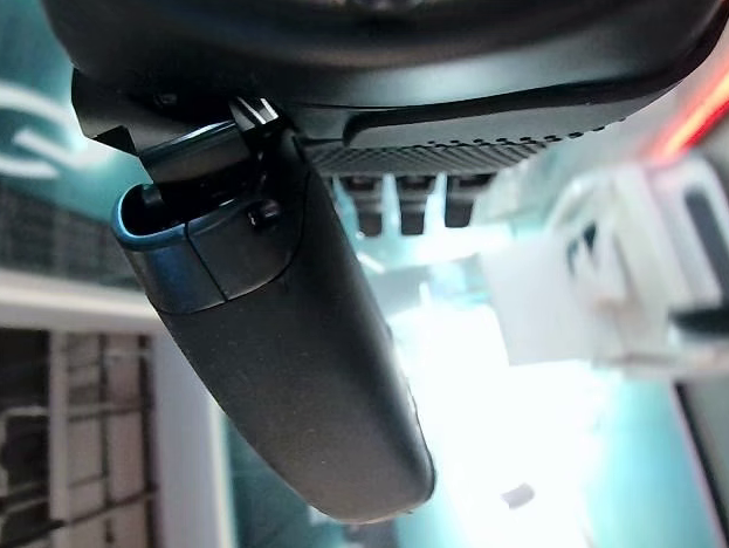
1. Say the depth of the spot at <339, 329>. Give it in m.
0.063 m
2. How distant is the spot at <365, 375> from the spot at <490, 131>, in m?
0.049 m
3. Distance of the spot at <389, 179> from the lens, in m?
0.142 m
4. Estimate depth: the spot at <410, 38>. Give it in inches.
1.6 in
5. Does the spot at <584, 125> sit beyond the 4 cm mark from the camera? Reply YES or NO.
YES
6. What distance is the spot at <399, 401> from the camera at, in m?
0.075 m
